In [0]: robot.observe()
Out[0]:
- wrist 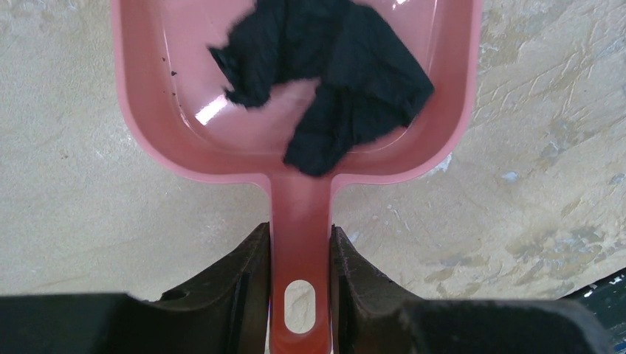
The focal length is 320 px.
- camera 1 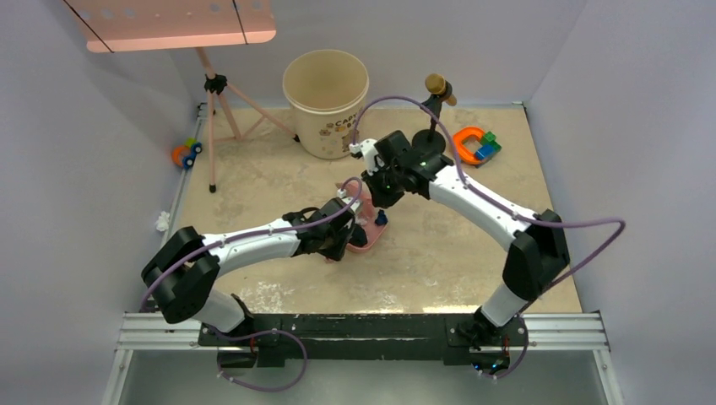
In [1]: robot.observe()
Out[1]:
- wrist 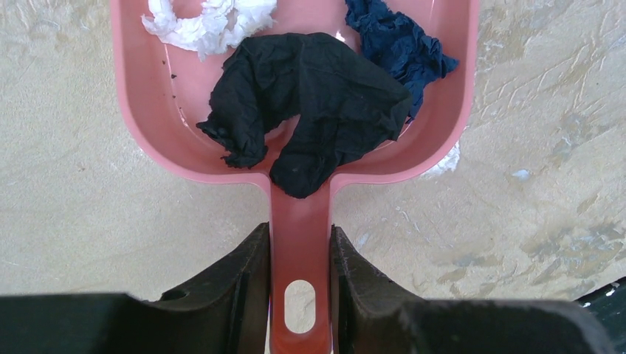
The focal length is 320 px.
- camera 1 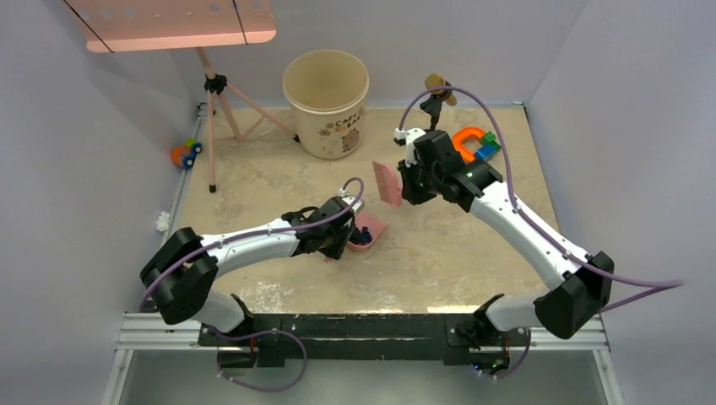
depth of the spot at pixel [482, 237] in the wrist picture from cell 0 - 19.3 cm.
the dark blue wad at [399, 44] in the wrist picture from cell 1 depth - 12.8 cm.
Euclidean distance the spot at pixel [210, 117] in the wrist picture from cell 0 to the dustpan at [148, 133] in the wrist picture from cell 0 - 3.3 cm.
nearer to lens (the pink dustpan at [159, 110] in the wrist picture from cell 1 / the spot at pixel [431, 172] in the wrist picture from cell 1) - The pink dustpan at [159, 110] in the wrist picture from cell 1.
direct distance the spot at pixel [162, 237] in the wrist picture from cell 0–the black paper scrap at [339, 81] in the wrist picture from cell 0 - 12.6 cm.
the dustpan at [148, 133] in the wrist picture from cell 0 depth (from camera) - 12.5 cm.
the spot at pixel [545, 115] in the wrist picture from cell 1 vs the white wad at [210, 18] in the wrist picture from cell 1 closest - The white wad at [210, 18] in the wrist picture from cell 1.
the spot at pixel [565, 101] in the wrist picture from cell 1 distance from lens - 16.5 cm.
